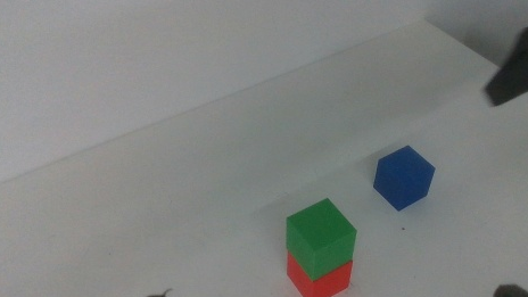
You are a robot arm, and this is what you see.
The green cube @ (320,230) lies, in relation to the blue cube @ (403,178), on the left side of it in the image.
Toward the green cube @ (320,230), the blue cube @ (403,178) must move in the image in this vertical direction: down.
